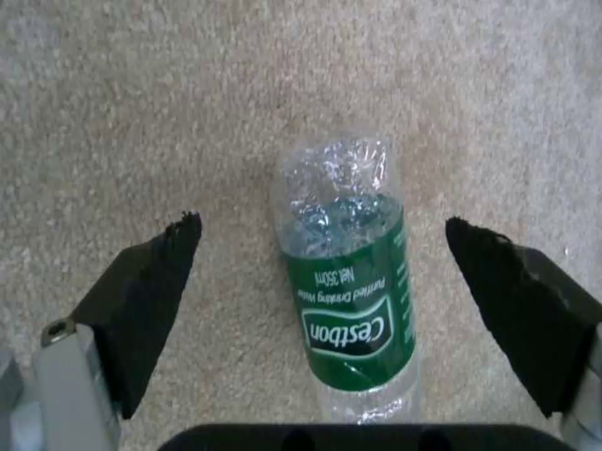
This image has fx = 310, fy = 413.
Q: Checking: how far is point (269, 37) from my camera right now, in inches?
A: Approximately 6.6 inches.
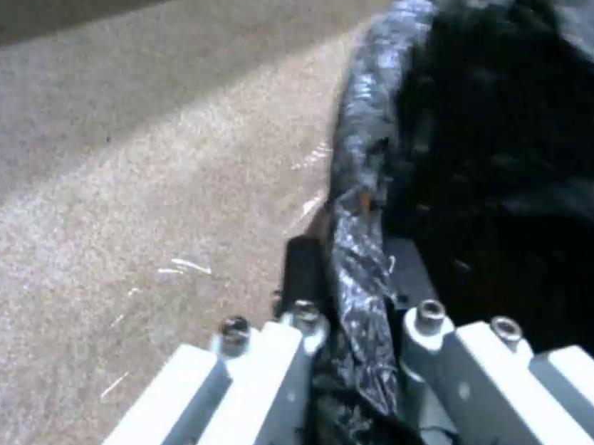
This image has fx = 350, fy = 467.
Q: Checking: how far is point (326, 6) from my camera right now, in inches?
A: Approximately 23.1 inches.
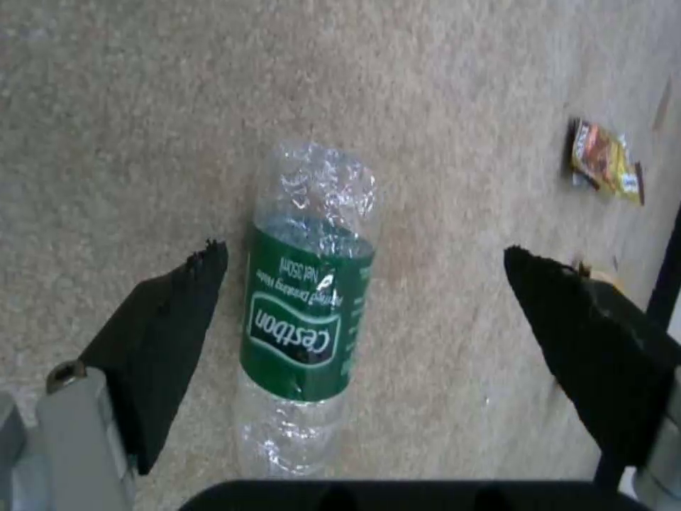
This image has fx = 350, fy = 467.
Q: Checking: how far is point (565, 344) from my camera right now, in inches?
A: Approximately 3.9 inches.
